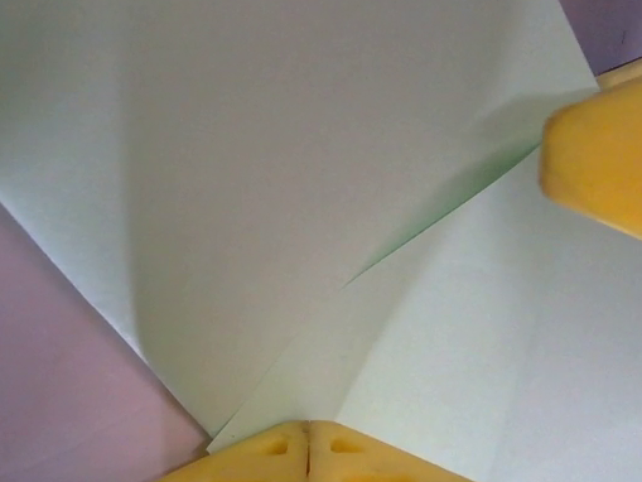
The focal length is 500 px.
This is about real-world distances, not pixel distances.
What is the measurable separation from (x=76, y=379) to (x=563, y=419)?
0.137m

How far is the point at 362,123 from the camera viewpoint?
0.295ft

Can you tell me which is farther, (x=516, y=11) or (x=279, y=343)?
(x=516, y=11)

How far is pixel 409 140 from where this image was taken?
0.320ft

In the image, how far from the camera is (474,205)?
113 mm

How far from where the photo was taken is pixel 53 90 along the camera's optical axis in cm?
6.0

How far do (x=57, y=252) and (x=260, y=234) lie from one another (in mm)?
30

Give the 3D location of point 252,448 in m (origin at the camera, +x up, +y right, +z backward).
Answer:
(-0.033, -0.011, -0.078)

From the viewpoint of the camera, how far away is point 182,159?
0.232 ft

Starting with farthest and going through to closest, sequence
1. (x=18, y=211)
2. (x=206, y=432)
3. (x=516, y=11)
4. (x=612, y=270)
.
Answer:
1. (x=612, y=270)
2. (x=516, y=11)
3. (x=206, y=432)
4. (x=18, y=211)

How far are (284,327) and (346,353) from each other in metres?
0.016

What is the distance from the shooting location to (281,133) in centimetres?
8.0

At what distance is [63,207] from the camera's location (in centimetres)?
6.2

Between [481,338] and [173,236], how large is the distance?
8.0 cm

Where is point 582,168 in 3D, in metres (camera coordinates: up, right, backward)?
(0.011, 0.041, -0.080)

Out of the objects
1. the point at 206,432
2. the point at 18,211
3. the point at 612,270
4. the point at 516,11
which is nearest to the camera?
the point at 18,211

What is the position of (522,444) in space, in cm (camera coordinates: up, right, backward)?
(-5.6, 5.6, -13.6)

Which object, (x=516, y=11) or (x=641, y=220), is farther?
(x=516, y=11)

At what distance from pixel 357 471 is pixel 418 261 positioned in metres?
0.046

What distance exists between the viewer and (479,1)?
10.6 centimetres

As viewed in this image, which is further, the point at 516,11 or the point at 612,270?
the point at 612,270

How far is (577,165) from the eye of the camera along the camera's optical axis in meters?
0.081

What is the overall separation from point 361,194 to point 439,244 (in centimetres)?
2.5
